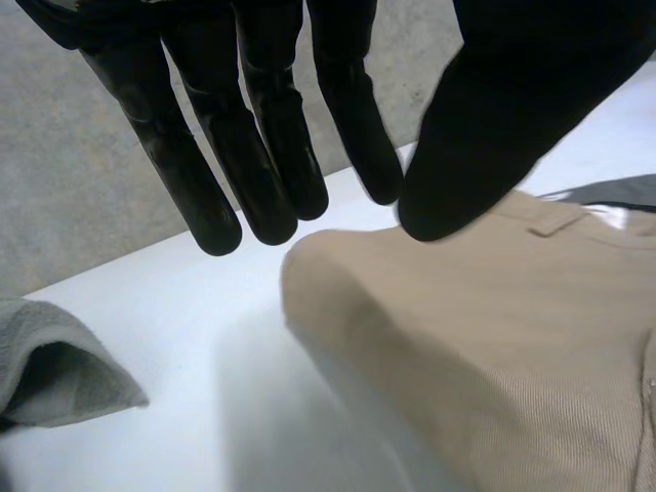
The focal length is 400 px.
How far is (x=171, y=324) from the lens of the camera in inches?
14.84

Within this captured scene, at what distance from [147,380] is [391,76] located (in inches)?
23.42

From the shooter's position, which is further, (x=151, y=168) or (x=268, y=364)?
(x=151, y=168)

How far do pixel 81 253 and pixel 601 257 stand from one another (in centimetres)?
66.9

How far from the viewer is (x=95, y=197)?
1.976 feet

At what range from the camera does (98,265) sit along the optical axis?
0.631 m

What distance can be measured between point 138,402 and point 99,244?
42.8 centimetres

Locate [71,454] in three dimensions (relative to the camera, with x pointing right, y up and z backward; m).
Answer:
(-0.165, -0.131, -0.255)

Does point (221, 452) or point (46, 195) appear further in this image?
point (46, 195)

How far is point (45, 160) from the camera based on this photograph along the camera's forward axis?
567 mm

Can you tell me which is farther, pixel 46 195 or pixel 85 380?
pixel 46 195

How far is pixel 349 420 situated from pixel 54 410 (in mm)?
221

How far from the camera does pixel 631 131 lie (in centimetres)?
45.5

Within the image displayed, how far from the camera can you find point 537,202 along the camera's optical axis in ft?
1.130

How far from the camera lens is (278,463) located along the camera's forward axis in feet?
0.676

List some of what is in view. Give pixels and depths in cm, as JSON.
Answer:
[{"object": "tan cloth", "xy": [482, 318], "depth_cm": 23.1}]

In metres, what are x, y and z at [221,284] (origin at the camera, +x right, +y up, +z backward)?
(-0.113, -0.037, -0.424)

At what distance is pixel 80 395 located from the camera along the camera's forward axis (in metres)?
0.289
